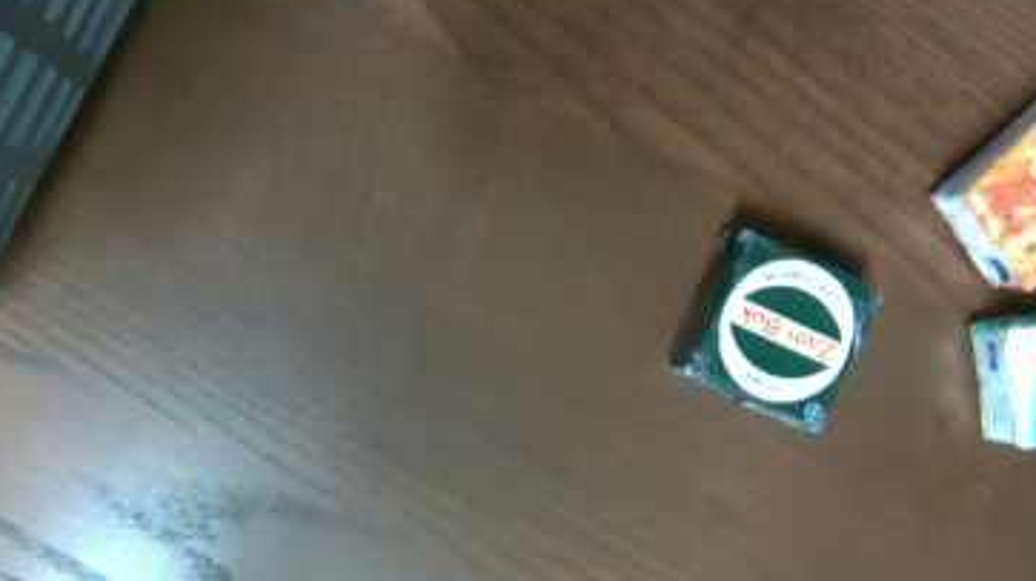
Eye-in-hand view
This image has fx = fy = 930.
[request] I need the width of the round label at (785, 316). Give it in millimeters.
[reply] 54 mm
